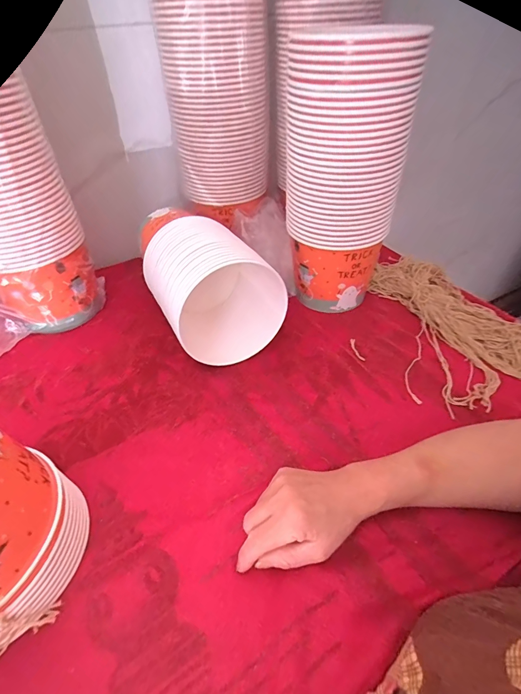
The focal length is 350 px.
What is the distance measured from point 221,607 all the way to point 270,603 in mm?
44

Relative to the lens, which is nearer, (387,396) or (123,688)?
(123,688)

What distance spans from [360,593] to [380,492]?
0.290ft

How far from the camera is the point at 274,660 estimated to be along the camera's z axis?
11.11 inches

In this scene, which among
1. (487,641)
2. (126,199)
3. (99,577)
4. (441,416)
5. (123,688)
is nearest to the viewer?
(487,641)

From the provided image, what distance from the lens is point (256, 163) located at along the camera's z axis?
0.62 m

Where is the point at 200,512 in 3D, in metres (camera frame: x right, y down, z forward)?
(-0.063, 0.175, 0.366)

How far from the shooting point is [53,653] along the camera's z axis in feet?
0.96

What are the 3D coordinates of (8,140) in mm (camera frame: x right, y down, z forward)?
(-308, -252, 423)

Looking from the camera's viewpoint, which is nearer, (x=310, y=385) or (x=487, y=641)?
(x=487, y=641)

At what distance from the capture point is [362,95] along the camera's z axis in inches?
15.32

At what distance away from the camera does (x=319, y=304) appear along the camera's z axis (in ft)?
2.01

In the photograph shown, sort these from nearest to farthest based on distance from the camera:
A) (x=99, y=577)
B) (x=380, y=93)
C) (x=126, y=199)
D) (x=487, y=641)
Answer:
(x=487, y=641)
(x=99, y=577)
(x=380, y=93)
(x=126, y=199)

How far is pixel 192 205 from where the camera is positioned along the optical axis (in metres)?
0.70

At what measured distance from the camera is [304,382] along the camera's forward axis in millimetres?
500

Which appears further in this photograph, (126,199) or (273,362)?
(126,199)

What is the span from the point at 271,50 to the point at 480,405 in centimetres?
65.7

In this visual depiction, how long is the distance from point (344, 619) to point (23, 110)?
661 millimetres

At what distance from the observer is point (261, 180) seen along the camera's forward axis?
2.156 ft

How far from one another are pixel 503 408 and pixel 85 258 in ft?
2.18

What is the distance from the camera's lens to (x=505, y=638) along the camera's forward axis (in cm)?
21.8

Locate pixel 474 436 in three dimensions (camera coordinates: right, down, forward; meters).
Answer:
(0.226, 0.095, 0.367)

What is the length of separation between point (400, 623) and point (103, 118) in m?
0.87
